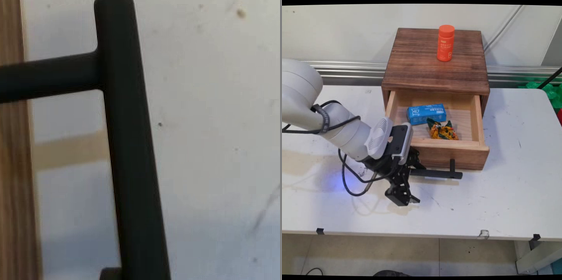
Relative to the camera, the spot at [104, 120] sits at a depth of 0.278 metres.
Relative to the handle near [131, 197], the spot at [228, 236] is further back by 0.071 metres.
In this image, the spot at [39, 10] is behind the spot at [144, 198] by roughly 0.128 metres.
